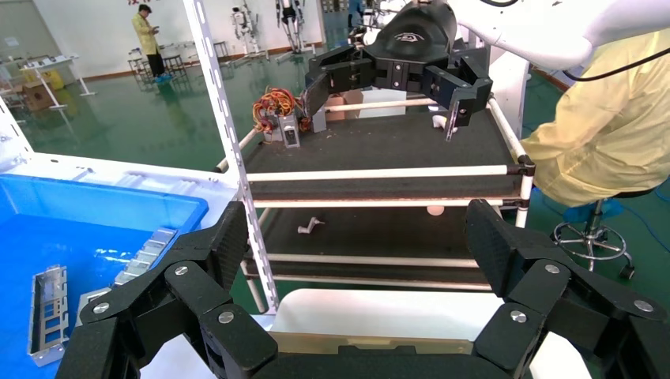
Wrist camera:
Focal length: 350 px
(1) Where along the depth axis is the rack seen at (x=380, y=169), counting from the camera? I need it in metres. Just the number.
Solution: 1.21
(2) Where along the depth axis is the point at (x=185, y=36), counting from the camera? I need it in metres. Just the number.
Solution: 6.08
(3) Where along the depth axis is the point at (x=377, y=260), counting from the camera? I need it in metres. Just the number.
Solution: 1.38
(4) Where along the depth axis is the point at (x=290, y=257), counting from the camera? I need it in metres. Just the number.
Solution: 1.45
